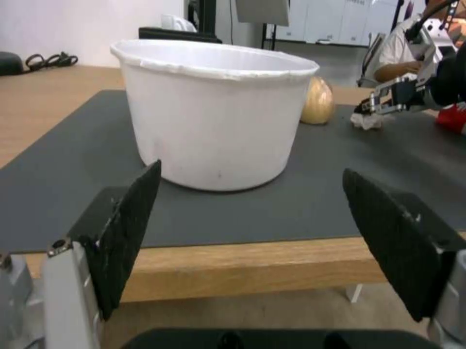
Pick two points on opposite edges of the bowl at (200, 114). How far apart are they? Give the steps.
Physical size ≈ 17.7 cm
Edge pixels: (128, 105), (296, 128)
Size in pixels = √((296 - 128)² + (128 - 105)²) = 170 px
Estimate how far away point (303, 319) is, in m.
1.091
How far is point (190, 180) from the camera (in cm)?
24.1
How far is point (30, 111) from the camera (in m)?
0.384
